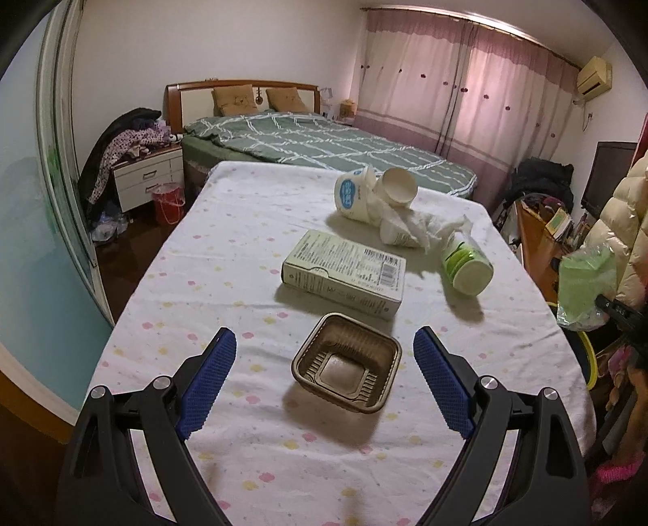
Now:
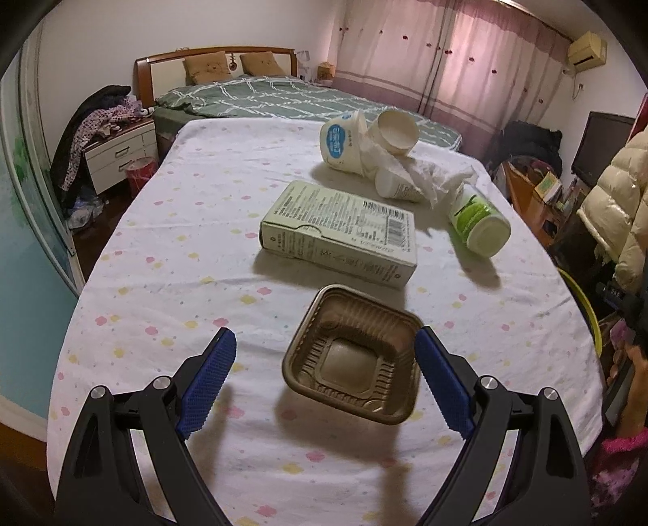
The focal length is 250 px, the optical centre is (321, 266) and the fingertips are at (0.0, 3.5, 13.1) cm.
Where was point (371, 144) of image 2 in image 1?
[376, 198]
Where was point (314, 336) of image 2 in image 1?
[317, 350]
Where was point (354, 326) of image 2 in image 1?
[348, 346]
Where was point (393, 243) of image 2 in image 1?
[384, 283]
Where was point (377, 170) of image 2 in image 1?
[381, 220]
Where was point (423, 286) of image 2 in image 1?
[409, 318]
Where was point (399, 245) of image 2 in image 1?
[388, 285]
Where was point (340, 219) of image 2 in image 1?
[344, 264]
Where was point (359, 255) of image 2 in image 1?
[356, 292]
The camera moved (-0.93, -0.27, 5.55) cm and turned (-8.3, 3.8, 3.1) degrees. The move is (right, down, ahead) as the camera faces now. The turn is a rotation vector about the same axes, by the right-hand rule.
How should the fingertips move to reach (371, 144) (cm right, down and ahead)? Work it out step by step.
Same point in image 1: (376, 198)
Lens distortion: too large to triangulate
Estimated depth ≈ 24.4 cm
Right of the camera ≈ 5.4 cm
Down from the camera ≈ -13.3 cm
Offset = (right, down, depth) - fingertips = (5.4, -13.3, 24.4) - (0.0, 3.5, 13.1) = (5.4, -16.8, 11.3) cm
Between the fingers? no
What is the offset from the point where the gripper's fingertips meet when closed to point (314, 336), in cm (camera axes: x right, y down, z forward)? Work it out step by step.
Same point in image 1: (317, 350)
Lens distortion: too large to triangulate
Estimated depth ≈ 14.4 cm
Right of the camera = (x - centre x) × depth / focal length = (314 - 321) × 14.4 / 250 = -0.4 cm
Down from the camera = (y - centre y) × depth / focal length = (336 - 266) × 14.4 / 250 = 4.0 cm
Offset = (right, down, depth) - fingertips = (-0.4, 4.0, 14.4) - (0.0, 3.5, 13.1) = (-0.4, 0.5, 1.3) cm
Between the fingers? maybe
